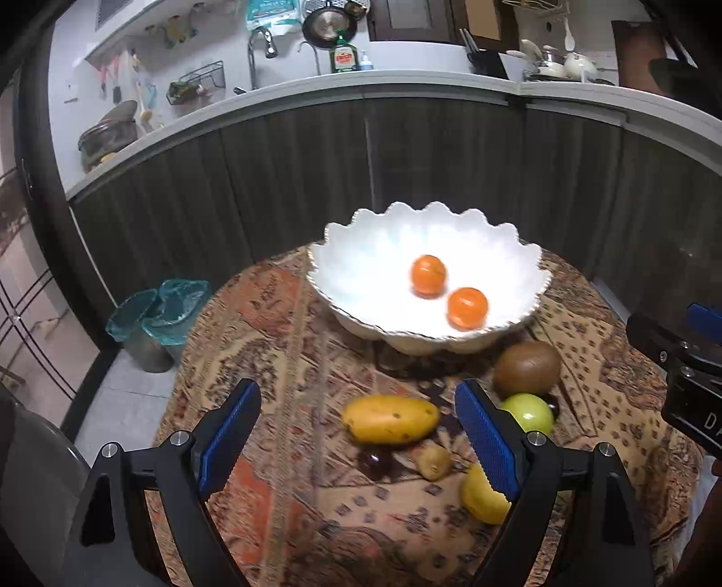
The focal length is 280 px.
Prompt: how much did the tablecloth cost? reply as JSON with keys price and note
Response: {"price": null, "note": "can't tell the price from a photo"}

Prompt: the depth at the brown kiwi at (527,368) (inches)? Number only.
Response: 7.6

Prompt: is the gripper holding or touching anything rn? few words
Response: Not holding anything; contact unclear

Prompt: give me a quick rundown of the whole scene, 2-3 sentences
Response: A kitchen with a table covered by a patterned cloth, holding a white scalloped bowl with two orange fruits in it and several other fruits lying in front of it. Behind are dark wood-grain cabinets under a light counter with a faucet, a green bottle and cookware. Bins with teal liners stand on the floor at left, and gripper fingers with blue pads reach in from the bottom.

